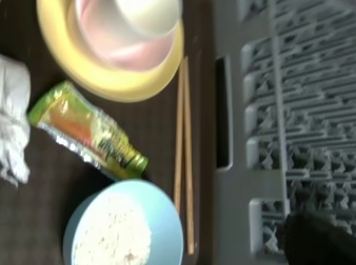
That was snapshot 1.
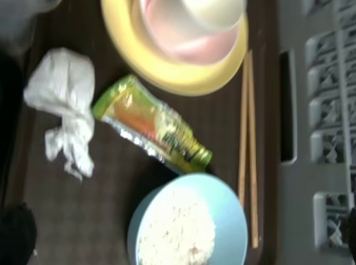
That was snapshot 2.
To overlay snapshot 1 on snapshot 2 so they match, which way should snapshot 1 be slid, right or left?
Right.
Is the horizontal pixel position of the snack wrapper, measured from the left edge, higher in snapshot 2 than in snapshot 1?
Yes.
